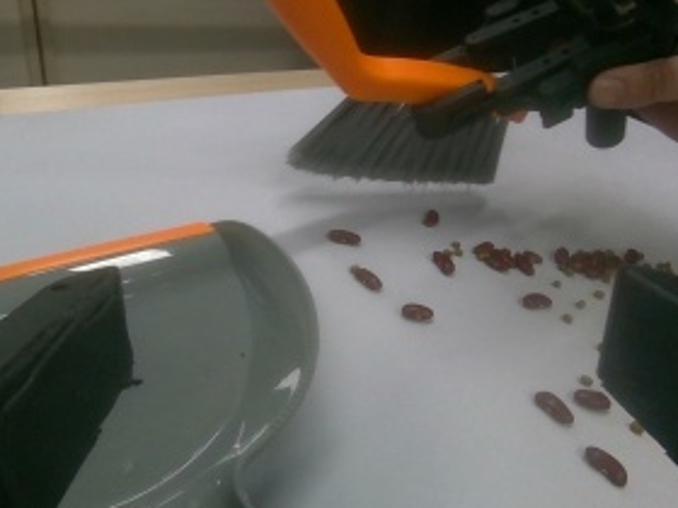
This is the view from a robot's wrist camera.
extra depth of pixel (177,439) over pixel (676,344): 97 millimeters
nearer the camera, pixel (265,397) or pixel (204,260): Pixel (265,397)
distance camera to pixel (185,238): 257 millimeters
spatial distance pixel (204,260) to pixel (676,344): 206 millimeters
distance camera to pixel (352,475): 178 millimeters
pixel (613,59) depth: 256 millimeters
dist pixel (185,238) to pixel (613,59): 224 millimeters
